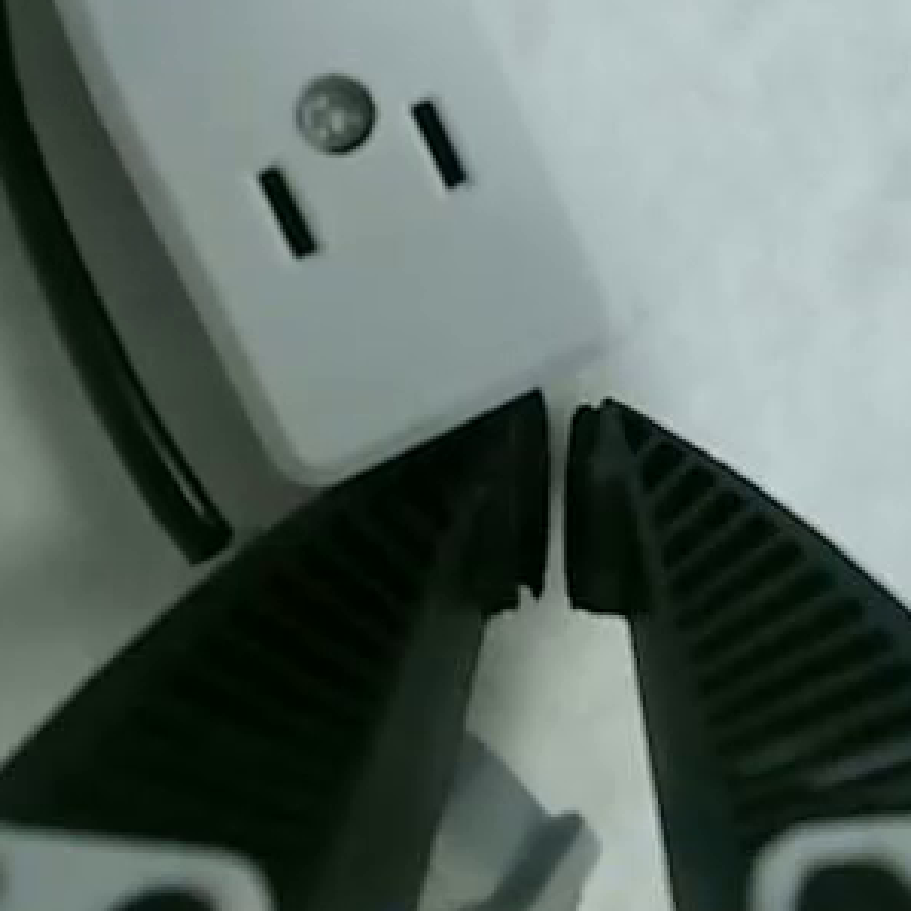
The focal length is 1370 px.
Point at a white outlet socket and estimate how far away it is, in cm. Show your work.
Pixel: (312, 117)
Edge pixels: (142, 192), (480, 31)
Size in the image = sqrt((480 - 142)^2 + (192 - 31)^2) = 374 px
Actual size ≈ 2.9 cm
Distance = focal length * actual size / size in the image = 1370 * 2.9 / 374 = 10.6 cm
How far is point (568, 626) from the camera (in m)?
0.126
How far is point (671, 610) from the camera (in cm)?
10.0
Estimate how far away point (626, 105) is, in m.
0.127
